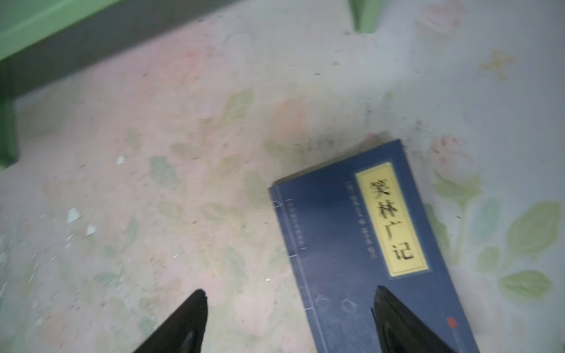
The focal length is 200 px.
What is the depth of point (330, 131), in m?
0.206
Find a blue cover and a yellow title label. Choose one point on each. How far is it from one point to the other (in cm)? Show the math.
Blue cover: pixel (338, 275), depth ≈ 18.7 cm
Yellow title label: pixel (405, 259), depth ≈ 17.3 cm
Gap in the image plane ≈ 5.7 cm
Depth gap = 18.7 - 17.3 = 1.4 cm
Total distance = √(gap in the image plane² + depth gap²) = √(5.7² + 1.4²) = 5.9 cm
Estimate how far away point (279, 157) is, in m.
0.215
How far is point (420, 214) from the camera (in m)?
0.171
